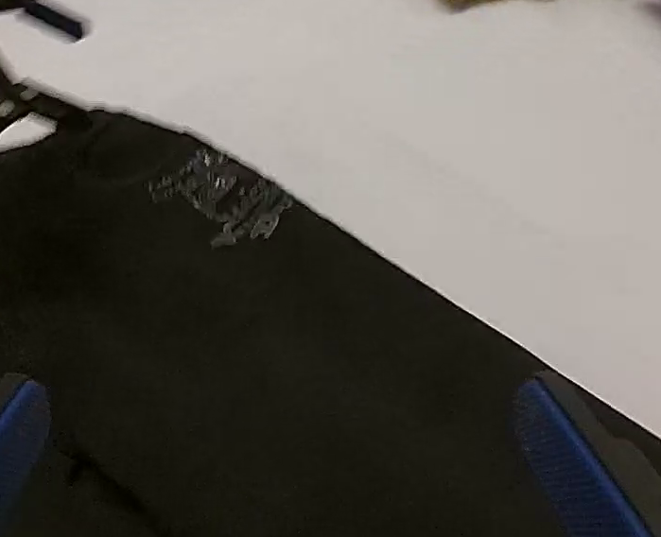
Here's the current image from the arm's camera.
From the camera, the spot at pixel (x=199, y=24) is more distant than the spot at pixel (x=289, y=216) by 12 in.
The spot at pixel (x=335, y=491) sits 10 in from the camera.
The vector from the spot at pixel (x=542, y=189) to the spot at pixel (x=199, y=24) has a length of 20 in.
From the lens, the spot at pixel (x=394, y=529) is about 9 in away.
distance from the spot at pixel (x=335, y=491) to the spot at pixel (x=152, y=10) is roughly 29 in
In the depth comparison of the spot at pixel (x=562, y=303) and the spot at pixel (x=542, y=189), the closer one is the spot at pixel (x=562, y=303).
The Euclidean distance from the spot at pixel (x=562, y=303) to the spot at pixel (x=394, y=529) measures 8 in.
